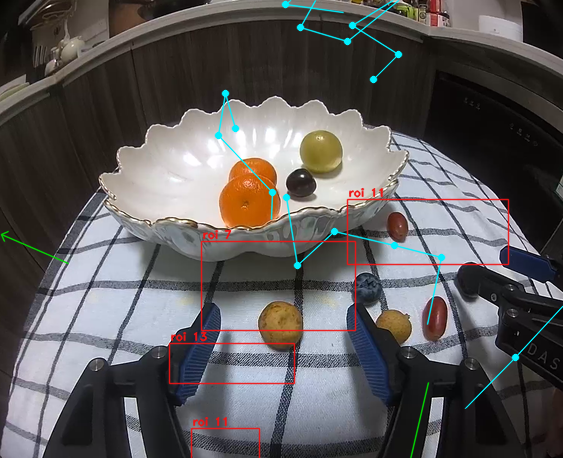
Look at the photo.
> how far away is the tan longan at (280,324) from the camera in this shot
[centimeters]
11.5
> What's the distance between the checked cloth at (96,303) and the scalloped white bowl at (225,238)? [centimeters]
13.9
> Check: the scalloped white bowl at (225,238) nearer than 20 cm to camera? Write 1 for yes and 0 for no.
1
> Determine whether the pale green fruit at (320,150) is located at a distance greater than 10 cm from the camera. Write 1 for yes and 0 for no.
1
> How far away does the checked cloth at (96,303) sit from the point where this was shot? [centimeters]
13.9
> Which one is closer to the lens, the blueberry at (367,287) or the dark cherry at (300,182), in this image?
blueberry
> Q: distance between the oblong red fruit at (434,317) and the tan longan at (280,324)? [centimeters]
9.8
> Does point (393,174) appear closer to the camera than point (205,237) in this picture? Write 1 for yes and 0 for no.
0
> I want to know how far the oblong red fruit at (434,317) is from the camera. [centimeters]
11.7
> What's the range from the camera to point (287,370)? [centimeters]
11.3
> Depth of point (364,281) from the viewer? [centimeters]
14.2
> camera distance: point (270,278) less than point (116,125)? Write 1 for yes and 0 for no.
1
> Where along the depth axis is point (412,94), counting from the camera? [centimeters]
62.4
